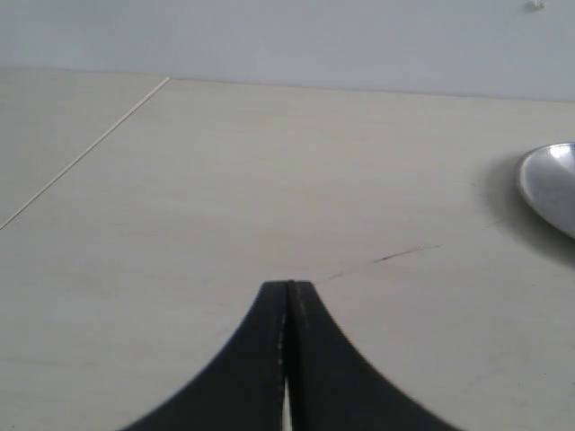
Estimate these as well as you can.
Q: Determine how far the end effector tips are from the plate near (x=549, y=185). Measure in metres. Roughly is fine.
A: My estimate: 0.42 m.
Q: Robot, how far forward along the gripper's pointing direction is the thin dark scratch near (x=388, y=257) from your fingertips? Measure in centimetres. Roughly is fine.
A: Roughly 24 cm ahead of the tips.
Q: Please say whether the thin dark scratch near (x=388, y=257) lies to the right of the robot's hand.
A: yes
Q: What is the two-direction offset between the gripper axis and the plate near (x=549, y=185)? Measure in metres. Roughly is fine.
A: The in-plane displacement from the gripper axis to the plate near (x=549, y=185) amounts to 0.26 m to the right and 0.08 m down.
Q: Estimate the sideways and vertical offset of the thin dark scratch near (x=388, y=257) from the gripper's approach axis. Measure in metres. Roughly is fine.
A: Go 0.09 m to the right and 0.11 m down.
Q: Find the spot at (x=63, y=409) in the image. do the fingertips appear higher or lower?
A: In the image, the fingertips appear higher than the spot at (x=63, y=409).
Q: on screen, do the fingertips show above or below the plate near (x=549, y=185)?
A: In the 2D image, the fingertips are below the plate near (x=549, y=185).
